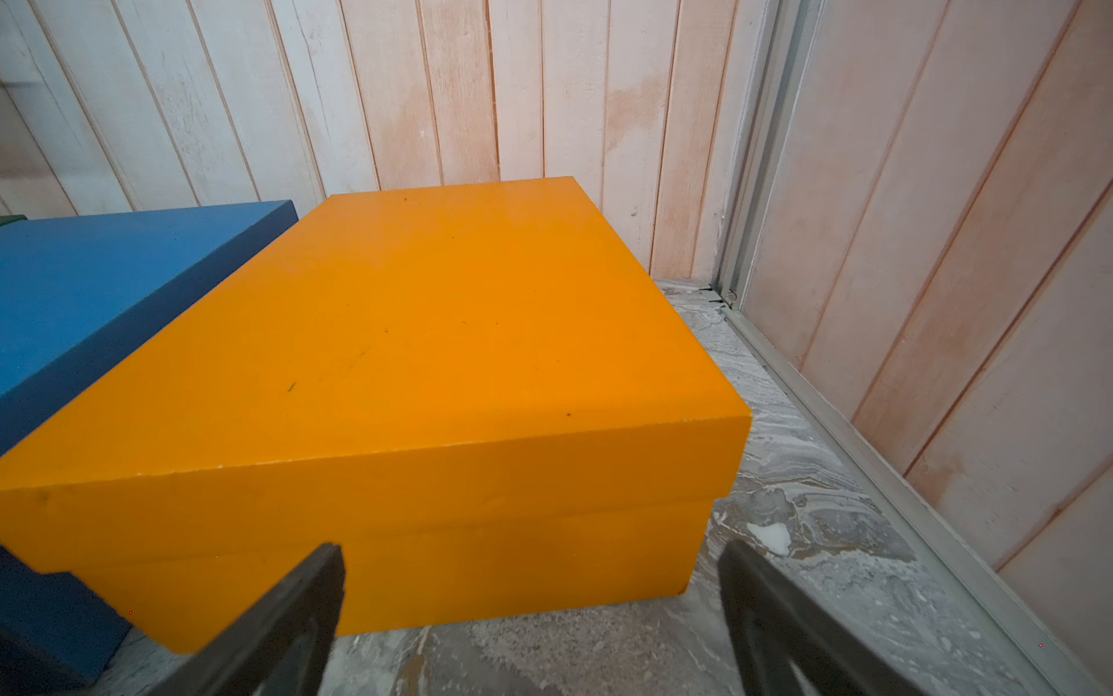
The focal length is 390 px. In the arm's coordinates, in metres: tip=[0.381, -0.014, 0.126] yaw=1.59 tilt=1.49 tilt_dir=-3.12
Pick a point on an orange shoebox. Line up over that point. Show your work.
Orange shoebox: at (442, 392)
Going straight down, the gripper lands at: (538, 568)
Offset right in the image ≈ -0.037 m
Offset up in the image ≈ 0.064 m
Image right, in the arm's axes = (cos(yaw), sin(yaw)) = (cos(1.59), sin(1.59)) = (-0.019, 1.000)
Image up, in the arm's axes = (-sin(yaw), cos(yaw)) = (-1.000, -0.019)
Move = offset right * image right + offset up * image up = -0.037 * (-0.019, 1.000) + 0.064 * (-1.000, -0.019) = (-0.063, -0.038) m
Goal = tip + move = (0.381, -0.014) + (-0.063, -0.038) = (0.318, -0.052) m
Length of the move = sqrt((-0.063)^2 + (-0.038)^2) = 0.074 m
Lined up before the move (within 0.02 m)? 0.074 >= 0.02, so no
